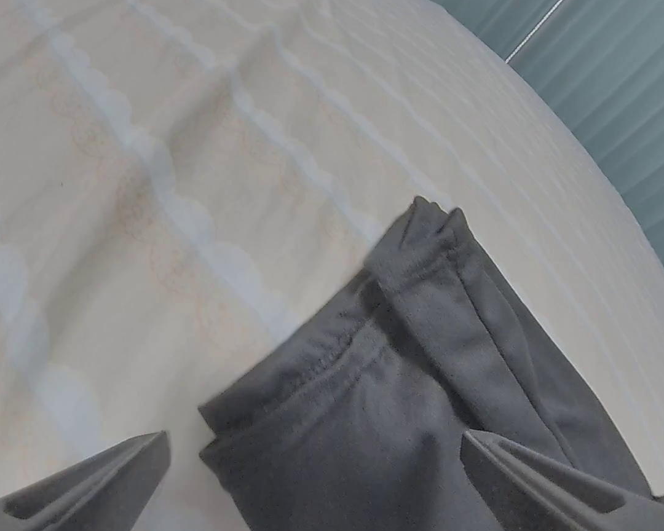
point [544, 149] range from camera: 491mm
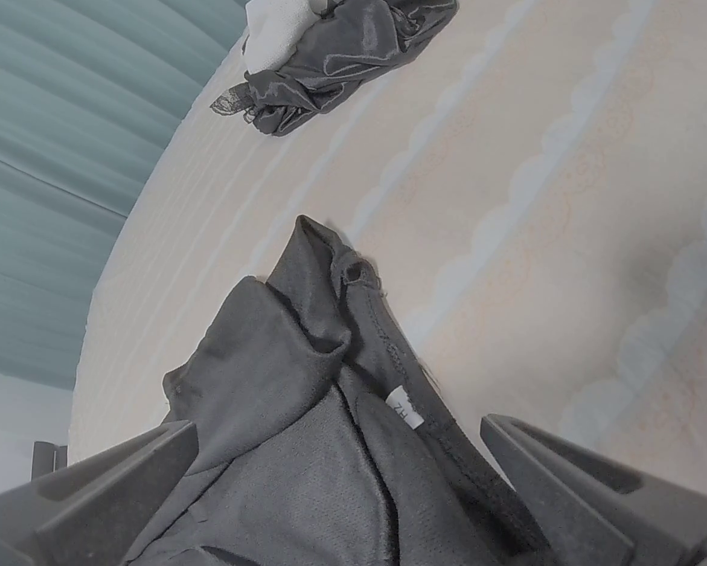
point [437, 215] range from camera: 155mm
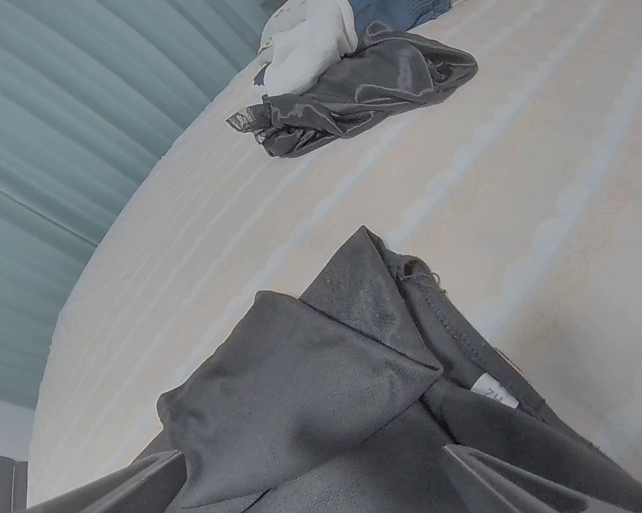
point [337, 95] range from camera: 277mm
